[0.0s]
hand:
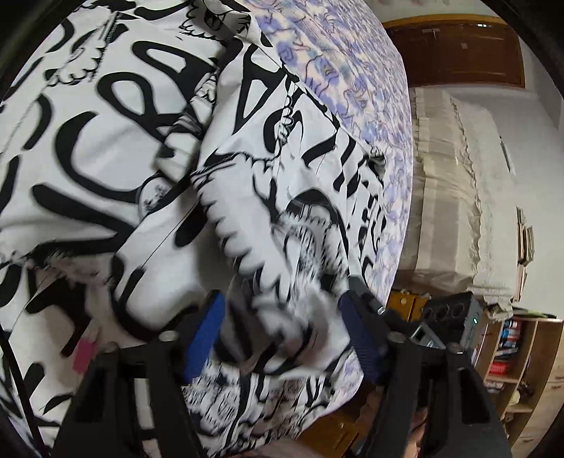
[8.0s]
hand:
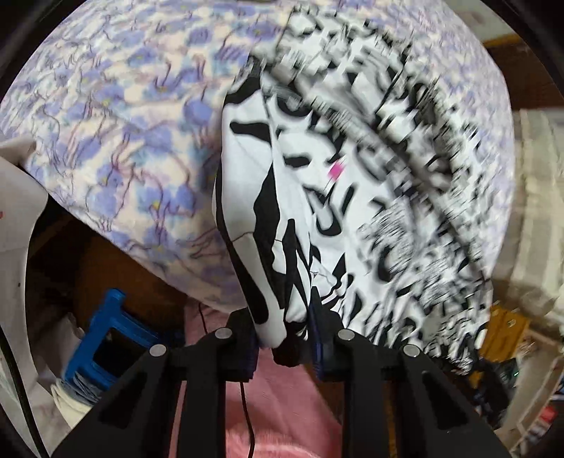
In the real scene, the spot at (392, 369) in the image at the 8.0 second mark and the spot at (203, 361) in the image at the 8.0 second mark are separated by 6.9 cm, point to point.
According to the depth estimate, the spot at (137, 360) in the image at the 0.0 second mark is 6.0 cm from the camera.
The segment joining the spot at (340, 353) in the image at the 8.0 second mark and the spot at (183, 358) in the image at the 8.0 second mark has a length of 5.9 cm.
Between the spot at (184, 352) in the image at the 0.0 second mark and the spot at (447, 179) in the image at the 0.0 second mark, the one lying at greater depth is the spot at (447, 179) in the image at the 0.0 second mark.
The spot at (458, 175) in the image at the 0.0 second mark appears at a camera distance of 89.0 cm.
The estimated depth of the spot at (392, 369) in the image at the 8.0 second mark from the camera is 6.3 cm.
